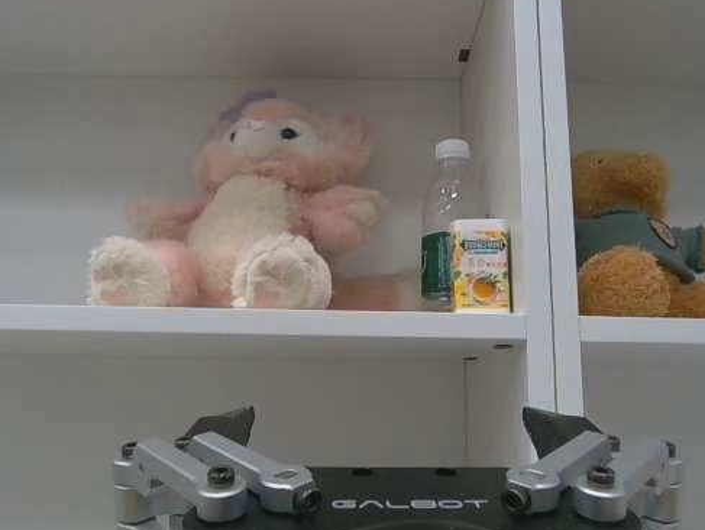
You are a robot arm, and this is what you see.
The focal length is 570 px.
Estimate, in the real 3D scene, the distance from the shelf seen at (212, 322) to the point at (28, 332).
A. 24.0 centimeters
B. 13.9 centimeters
-> B. 13.9 centimeters
Which is closest to the camera between the point at (259, 384) and the shelf seen at (212, 322)?
A. the point at (259, 384)
B. the shelf seen at (212, 322)
-> B. the shelf seen at (212, 322)
Which object has the greater depth, the point at (28, 332) or the point at (420, 372)?
A. the point at (28, 332)
B. the point at (420, 372)
-> B. the point at (420, 372)
What's the distance from my viewpoint to the point at (336, 435)?
A. 35.4 centimeters
B. 60.6 centimeters
-> B. 60.6 centimeters
What distance is there between the point at (420, 372) and the point at (391, 226)?
A. 17.0 centimeters
B. 33.3 centimeters
C. 65.5 centimeters
-> A. 17.0 centimeters
From the camera, how far is the point at (461, 300)?
A. 43.3 centimeters
B. 28.0 centimeters
C. 66.8 centimeters
D. 18.2 centimeters
-> A. 43.3 centimeters
In three-dimensional space, how far apart are the point at (461, 300) and the point at (259, 384)?
A. 42.8 centimeters
B. 28.3 centimeters
-> B. 28.3 centimeters
What's the straight distance from the point at (336, 435) over to the point at (170, 29)?
A. 47.0 centimeters
B. 25.5 centimeters
C. 86.9 centimeters
D. 160.7 centimeters
-> A. 47.0 centimeters
